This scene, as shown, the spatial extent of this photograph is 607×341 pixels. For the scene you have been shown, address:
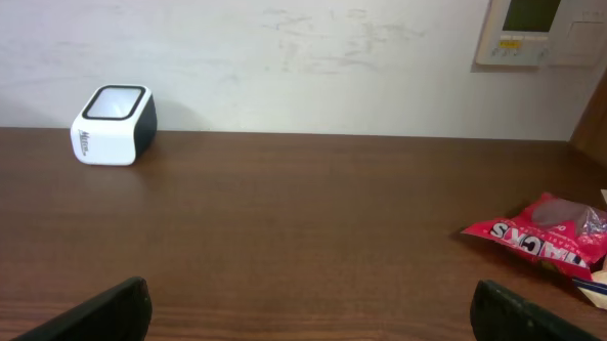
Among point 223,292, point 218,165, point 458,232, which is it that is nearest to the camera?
point 223,292

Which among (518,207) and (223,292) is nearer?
(223,292)

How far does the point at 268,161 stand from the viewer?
53.4 cm

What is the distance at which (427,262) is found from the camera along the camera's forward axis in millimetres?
347

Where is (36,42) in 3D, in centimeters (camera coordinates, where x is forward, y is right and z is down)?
(55.3, -44.1, -21.1)

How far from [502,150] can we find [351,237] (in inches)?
16.24

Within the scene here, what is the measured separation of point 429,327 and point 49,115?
703 mm

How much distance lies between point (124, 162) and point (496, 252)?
0.513m

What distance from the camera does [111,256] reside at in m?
0.340

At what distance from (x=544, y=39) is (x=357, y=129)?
1.169 feet

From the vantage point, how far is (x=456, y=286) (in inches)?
12.54

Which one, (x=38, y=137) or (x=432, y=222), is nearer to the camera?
(x=432, y=222)

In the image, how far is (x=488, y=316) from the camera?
0.278 ft

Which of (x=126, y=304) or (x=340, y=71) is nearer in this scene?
(x=126, y=304)

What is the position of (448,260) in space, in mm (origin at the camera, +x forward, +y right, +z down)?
(350, 155, 96)

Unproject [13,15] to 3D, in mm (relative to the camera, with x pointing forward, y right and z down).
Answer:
(534, -459, -245)

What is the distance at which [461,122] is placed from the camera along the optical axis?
0.647m

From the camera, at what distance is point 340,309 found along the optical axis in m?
0.292

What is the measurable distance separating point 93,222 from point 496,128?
27.62 inches

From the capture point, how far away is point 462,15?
21.82 inches

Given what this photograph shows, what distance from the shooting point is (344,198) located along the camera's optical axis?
17.65 inches

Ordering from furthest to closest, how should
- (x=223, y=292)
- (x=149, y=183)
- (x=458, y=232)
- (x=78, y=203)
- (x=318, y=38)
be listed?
(x=318, y=38), (x=149, y=183), (x=78, y=203), (x=458, y=232), (x=223, y=292)

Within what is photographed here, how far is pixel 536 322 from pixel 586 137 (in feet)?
2.510
